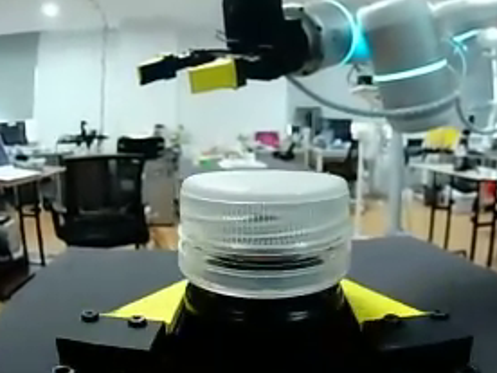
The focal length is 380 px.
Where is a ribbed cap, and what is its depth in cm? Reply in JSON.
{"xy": [265, 231], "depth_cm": 8.6}
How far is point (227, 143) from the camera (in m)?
3.819
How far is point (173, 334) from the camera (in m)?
0.092
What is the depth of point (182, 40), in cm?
375.2
